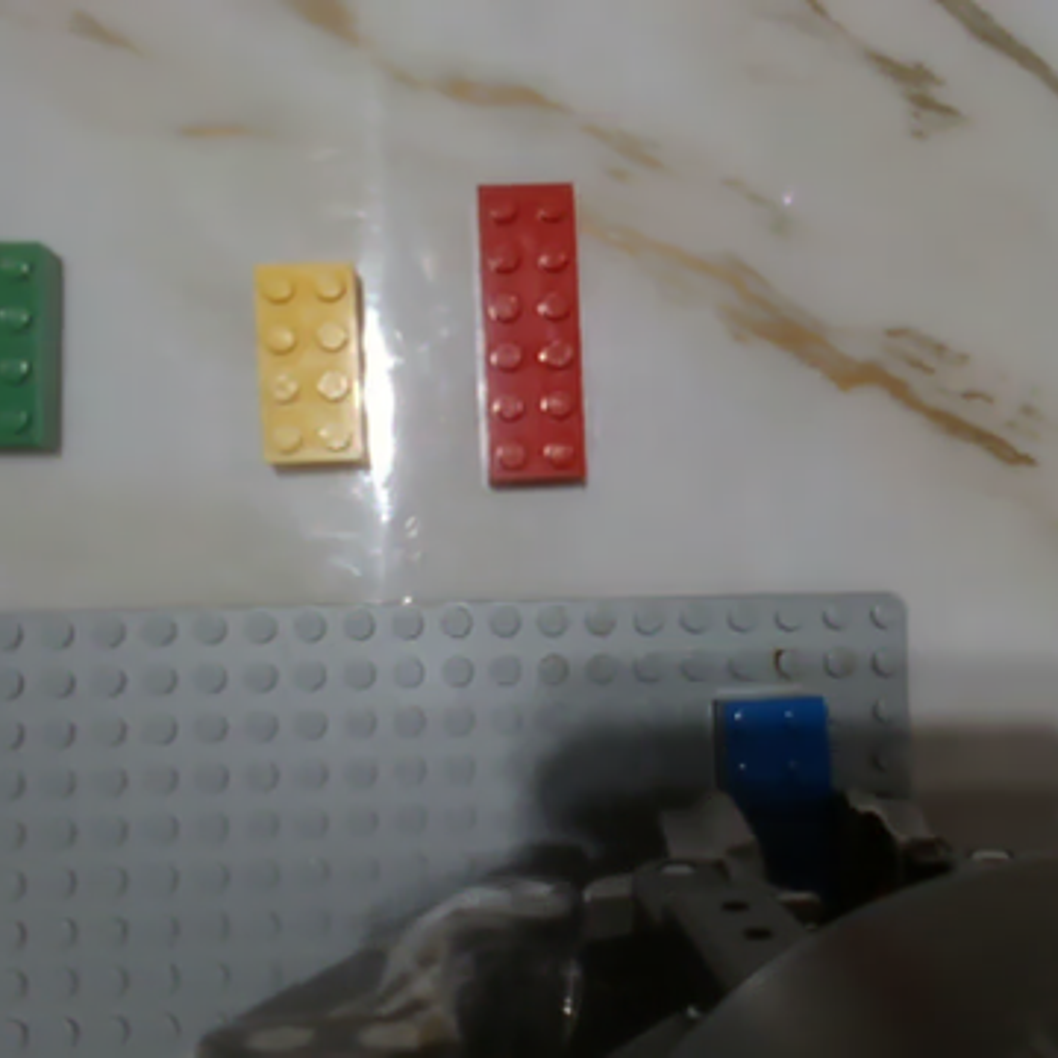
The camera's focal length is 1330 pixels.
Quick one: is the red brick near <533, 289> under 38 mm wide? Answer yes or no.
yes

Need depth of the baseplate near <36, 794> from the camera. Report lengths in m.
0.214

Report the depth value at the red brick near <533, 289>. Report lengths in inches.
8.6

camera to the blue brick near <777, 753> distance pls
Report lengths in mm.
196

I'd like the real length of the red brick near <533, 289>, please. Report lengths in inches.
1.9

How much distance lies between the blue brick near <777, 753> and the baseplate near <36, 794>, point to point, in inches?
4.6

